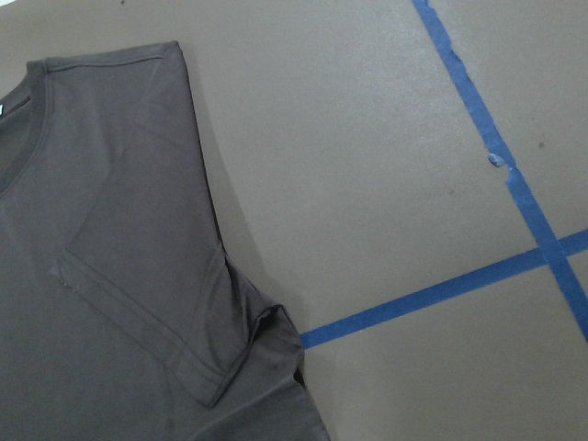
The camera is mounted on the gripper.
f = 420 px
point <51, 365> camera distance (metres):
0.32
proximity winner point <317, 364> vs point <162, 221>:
point <317, 364>
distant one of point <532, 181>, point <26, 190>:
point <26, 190>
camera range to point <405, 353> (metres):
0.25
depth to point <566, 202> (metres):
0.23
